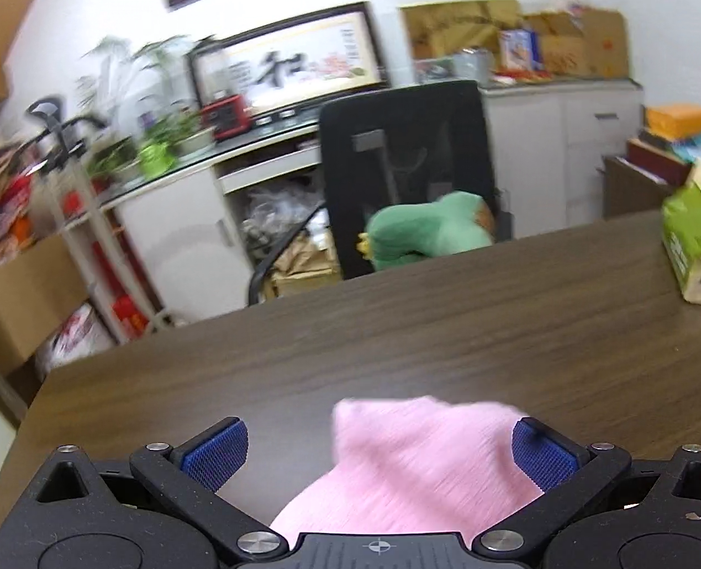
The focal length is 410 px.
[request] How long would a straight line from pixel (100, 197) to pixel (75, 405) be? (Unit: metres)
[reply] Approximately 1.22 meters
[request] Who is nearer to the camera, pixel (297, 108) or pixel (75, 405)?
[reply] Pixel (75, 405)
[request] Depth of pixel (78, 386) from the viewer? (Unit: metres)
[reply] Approximately 0.43 meters
